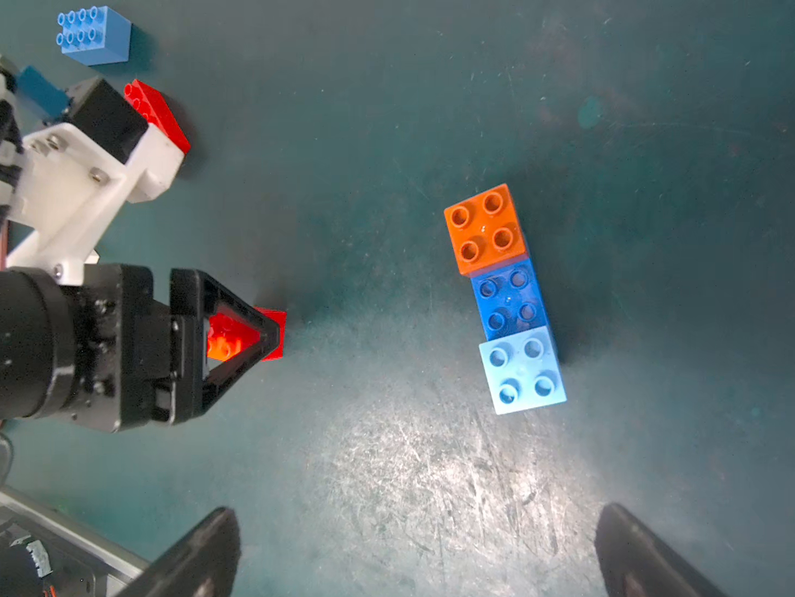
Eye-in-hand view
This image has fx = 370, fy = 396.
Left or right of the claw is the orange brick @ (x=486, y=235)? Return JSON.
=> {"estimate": "right"}
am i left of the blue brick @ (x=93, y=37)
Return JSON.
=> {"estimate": false}
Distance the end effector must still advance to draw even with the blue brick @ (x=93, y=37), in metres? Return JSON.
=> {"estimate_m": 0.321}
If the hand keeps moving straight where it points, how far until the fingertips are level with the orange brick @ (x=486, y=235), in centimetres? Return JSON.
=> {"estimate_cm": 11.1}
